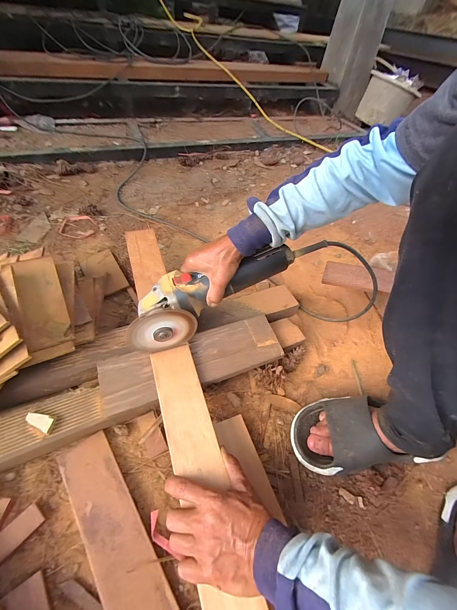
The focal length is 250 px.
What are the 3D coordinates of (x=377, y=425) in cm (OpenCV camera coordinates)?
(22.4, 18.2, 38.3)

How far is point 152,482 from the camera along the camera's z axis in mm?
370

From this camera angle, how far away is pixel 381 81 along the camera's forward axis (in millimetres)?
1257

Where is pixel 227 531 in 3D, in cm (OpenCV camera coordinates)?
(-0.1, 24.3, 27.2)

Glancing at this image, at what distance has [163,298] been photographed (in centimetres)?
38.6

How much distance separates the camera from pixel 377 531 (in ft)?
1.187

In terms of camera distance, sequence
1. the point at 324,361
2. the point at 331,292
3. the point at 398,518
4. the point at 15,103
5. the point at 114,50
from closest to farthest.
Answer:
the point at 398,518 → the point at 324,361 → the point at 331,292 → the point at 15,103 → the point at 114,50

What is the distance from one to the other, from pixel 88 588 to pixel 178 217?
76.8 centimetres

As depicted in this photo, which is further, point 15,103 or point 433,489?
point 15,103

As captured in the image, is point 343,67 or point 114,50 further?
point 343,67

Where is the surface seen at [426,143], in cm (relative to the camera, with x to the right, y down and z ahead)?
(18.5, -15.1, 23.7)

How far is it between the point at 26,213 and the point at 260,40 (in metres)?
1.508

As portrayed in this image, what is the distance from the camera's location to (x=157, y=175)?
0.944m

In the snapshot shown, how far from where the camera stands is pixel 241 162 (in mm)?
1040

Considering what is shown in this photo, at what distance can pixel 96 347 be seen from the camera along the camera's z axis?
444 millimetres

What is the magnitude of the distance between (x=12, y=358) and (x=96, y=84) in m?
1.195

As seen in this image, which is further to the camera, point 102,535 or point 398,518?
point 398,518

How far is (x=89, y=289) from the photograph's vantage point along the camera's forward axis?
0.521 meters

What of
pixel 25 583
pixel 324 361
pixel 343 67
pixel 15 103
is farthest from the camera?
pixel 343 67

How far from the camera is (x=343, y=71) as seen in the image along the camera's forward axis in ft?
4.258

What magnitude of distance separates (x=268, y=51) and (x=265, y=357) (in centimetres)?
179.5

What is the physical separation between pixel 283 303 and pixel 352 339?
172mm

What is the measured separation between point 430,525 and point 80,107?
1.999 m
